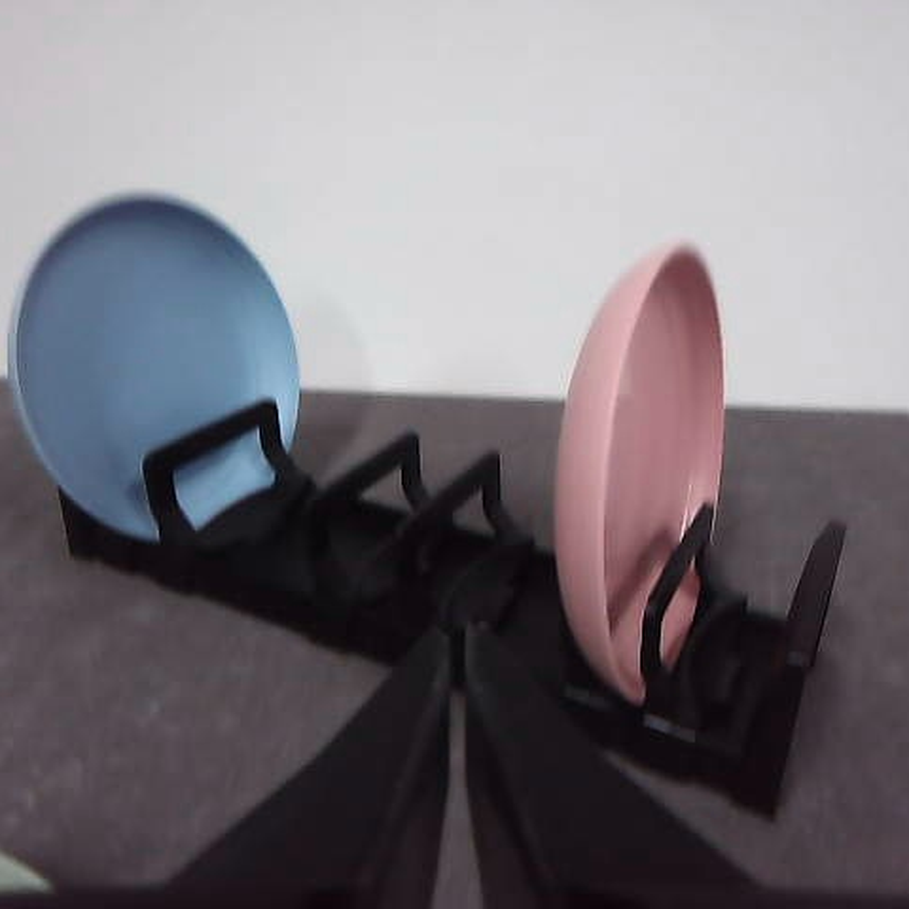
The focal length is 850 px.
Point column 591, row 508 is thirteen centimetres above the table.
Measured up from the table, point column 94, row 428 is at eight centimetres.
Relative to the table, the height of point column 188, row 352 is ten centimetres.
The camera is twenty-seven centimetres above the table.
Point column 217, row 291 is thirteen centimetres above the table.
